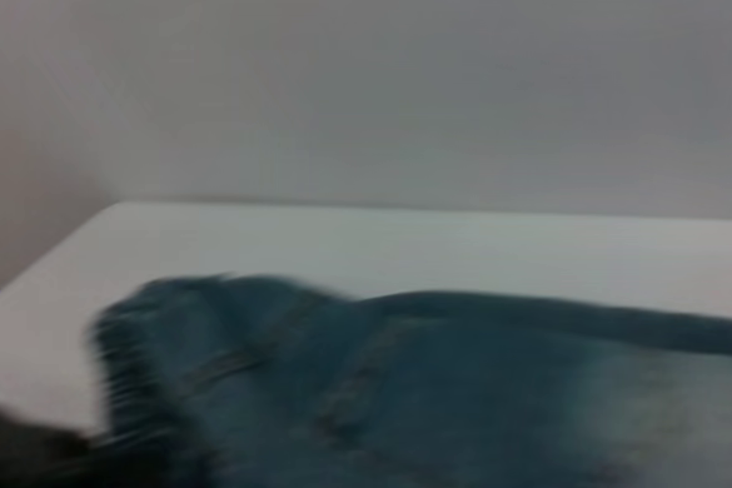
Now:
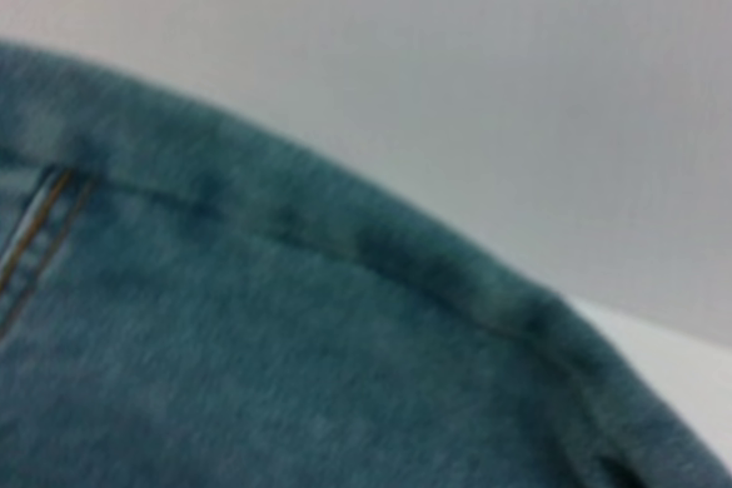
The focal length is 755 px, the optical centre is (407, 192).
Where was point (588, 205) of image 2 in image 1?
[720, 147]
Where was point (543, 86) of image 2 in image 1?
[643, 61]
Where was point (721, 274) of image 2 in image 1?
out of view
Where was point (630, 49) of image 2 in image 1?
[707, 9]
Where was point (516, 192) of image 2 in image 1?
[651, 154]
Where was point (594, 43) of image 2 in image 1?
[675, 13]
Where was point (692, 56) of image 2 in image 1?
out of view
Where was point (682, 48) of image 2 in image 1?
out of view
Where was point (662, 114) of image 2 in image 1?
out of view
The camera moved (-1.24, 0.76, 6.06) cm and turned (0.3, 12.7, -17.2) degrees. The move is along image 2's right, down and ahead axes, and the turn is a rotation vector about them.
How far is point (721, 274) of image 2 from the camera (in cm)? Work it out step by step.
Match in image 1: out of view, so can't triangulate
Depth by eye ≈ 31.5 cm
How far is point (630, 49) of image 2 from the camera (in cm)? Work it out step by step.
Match in image 1: (707, 9)
Lens distortion: small
Corrected for the turn = (707, 9) rotated by (-0.3, -12.7, 17.2) degrees = (565, 91)
Shift in x = 565 - 630 = -65 px
Pixels from centre = 565 - 407 = 158 px
Depth = (focal length × move right - pixels from centre × move ahead) / shift = (755 × (-1.24) - 158 × 6.06) / (-65) = (-936.2 - 957.48) / (-65) = -1893.68 / (-65) = 29.1 cm
